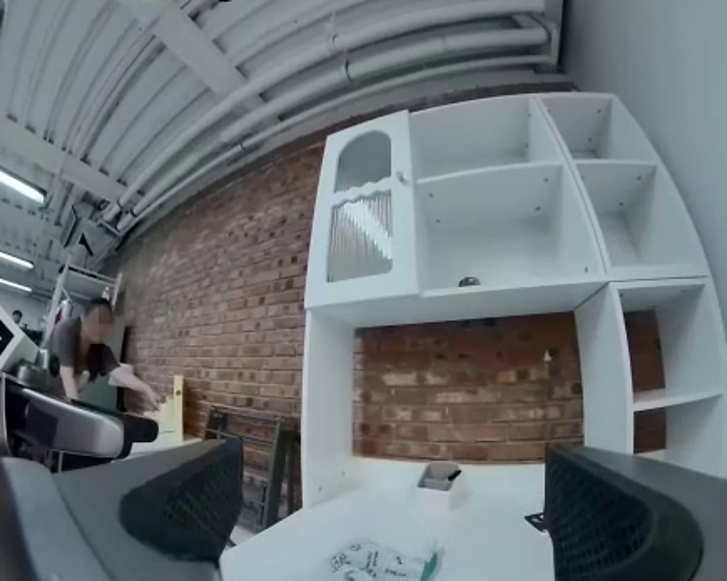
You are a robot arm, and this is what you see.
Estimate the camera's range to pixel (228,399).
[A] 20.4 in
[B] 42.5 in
[B]

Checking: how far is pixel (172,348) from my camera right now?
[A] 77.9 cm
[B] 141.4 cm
[B]

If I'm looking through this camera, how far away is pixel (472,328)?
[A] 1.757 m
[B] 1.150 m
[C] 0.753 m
[C]

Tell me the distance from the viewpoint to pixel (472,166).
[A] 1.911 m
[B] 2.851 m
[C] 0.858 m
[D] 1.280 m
[C]

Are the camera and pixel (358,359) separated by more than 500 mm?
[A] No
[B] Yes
[B]

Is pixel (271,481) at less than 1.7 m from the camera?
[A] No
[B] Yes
[B]

